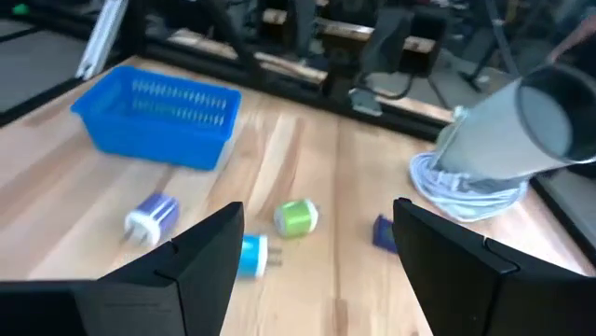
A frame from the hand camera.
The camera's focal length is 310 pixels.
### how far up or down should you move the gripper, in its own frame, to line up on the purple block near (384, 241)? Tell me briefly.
Move the gripper 5.2 inches down.

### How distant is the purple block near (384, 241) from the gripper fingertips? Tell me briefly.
Around 9.3 inches, I'd say.

